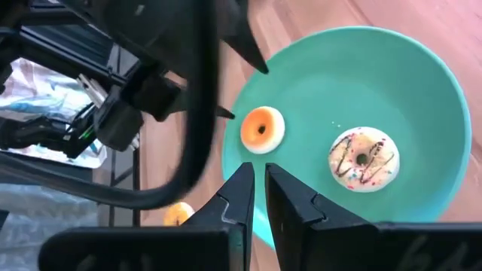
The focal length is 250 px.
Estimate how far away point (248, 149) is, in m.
0.249
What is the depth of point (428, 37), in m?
0.192
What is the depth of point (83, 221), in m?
1.996
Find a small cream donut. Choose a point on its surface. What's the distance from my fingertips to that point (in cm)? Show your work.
Where the fingertips would meet: pixel (263, 177), depth ≈ 10.9 cm
Small cream donut: pixel (364, 157), depth ≈ 17.6 cm
Ahead = object depth - fingertip depth = 17.6 - 10.9 = 6.7 cm
Right of the fingertips ≈ 7.9 cm
Down from the fingertips ≈ -0.2 cm
Straight-line distance = √(ahead² + right² + down²) = √(6.7² + 7.9² + (-0.2)²) = 10.4 cm
